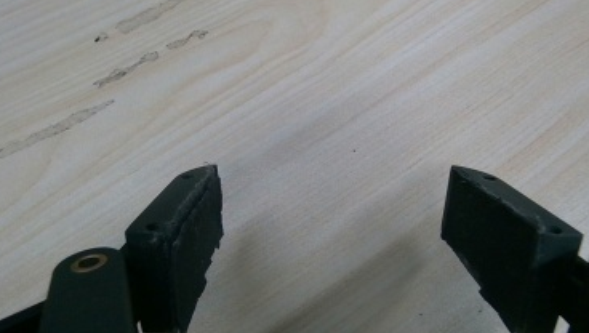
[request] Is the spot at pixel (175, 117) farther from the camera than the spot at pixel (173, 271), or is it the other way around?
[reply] Of the spot at pixel (175, 117) and the spot at pixel (173, 271), the one sitting further away is the spot at pixel (175, 117).
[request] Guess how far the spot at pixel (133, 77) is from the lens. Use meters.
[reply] As far as I can tell, the spot at pixel (133, 77) is 0.146 metres from the camera.
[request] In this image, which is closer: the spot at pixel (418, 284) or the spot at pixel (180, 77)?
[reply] Of the spot at pixel (180, 77) and the spot at pixel (418, 284), the one nearer the lens is the spot at pixel (418, 284).
